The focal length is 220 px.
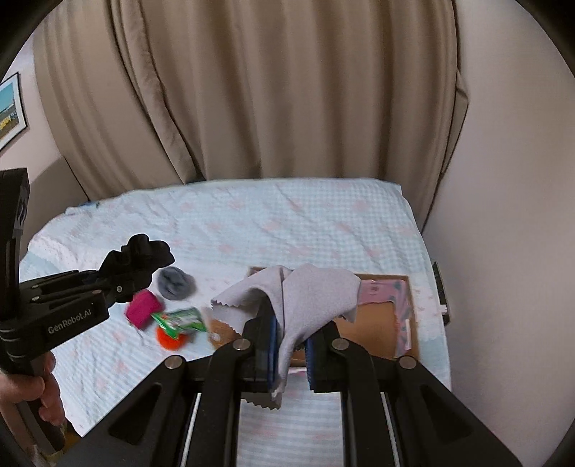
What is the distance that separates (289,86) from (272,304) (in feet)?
2.42

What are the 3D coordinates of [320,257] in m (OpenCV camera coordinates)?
(0.082, 0.034, 0.547)

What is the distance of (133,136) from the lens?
722 millimetres

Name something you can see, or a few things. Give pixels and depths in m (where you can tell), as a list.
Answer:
- box (380,323): 0.406 m
- orange pompom (171,339): 0.409 m
- grey cloth (309,298)

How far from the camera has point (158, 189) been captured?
871 millimetres

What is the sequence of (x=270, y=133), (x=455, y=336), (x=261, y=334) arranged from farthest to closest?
1. (x=270, y=133)
2. (x=455, y=336)
3. (x=261, y=334)

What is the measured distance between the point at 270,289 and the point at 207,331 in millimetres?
401

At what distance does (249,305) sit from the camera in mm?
128

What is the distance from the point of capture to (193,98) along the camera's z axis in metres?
0.65

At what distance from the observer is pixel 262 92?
2.000ft

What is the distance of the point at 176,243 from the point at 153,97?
57.0cm

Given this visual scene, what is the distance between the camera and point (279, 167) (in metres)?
0.85

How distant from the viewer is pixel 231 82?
24.05 inches

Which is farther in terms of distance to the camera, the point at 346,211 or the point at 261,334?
the point at 346,211

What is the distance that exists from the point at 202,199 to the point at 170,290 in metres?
0.38

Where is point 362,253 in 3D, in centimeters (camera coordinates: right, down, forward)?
(18.7, 2.4, 53.5)

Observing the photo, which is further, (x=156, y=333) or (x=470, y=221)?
(x=470, y=221)

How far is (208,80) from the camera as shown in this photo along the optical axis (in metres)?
0.57
